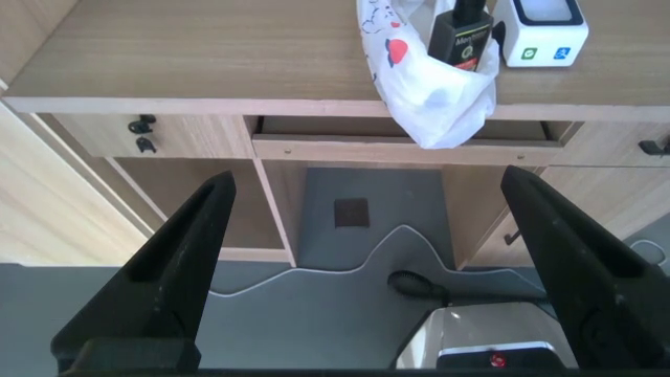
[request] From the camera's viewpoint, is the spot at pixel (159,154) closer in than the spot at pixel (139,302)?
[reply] No.
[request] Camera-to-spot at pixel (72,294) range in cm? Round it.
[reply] Estimated at 104 cm.
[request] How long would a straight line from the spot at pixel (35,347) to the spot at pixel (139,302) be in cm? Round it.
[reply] Around 125 cm, point to point.
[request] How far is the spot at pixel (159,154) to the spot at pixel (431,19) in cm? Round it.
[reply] Just about 50 cm.
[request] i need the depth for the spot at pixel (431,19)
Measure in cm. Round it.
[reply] Roughly 55 cm from the viewpoint.
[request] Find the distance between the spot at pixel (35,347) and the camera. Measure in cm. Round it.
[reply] I'd estimate 97 cm.
